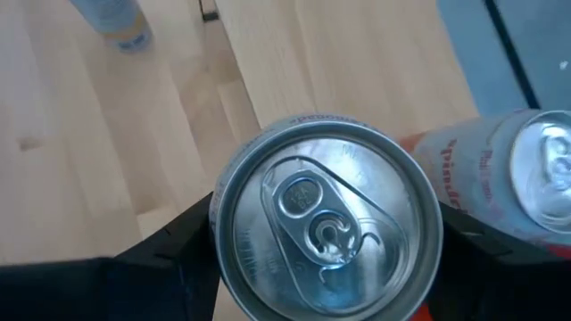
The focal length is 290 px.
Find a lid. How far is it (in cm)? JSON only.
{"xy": [540, 164], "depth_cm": 12.7}
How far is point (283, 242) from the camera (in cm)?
7.3
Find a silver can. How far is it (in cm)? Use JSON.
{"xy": [494, 160], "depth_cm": 12.9}
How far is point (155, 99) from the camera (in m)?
0.362
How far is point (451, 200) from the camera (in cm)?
14.9
